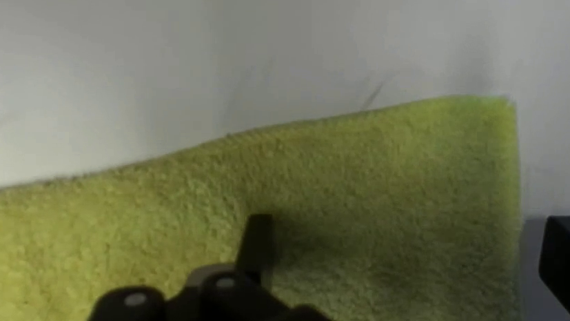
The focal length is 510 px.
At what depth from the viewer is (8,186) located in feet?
0.54

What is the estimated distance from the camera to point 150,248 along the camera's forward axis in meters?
0.16

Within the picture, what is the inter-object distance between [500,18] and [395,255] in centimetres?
8.0

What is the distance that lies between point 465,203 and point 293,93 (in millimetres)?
64

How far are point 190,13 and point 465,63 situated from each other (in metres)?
0.09

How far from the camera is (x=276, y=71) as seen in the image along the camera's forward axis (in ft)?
0.51

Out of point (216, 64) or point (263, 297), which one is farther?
point (216, 64)

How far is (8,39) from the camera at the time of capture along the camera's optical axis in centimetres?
15.7

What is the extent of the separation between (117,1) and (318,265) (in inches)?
3.99

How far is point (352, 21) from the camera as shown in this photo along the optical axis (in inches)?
6.00

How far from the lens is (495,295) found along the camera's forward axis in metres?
0.16

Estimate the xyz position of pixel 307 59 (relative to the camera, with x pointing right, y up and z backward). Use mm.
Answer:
(7, 31, -155)

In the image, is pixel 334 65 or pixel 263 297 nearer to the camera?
pixel 263 297

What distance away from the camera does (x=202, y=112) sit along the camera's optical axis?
0.16 metres

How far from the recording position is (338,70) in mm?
155

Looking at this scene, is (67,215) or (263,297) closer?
(263,297)

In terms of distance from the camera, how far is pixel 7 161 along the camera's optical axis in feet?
0.53

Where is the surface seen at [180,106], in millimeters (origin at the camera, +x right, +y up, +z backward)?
(-32, 17, -159)

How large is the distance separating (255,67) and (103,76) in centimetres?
4.6

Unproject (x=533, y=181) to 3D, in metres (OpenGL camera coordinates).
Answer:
(0.079, -0.007, -0.156)

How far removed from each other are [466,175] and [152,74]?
10.2cm
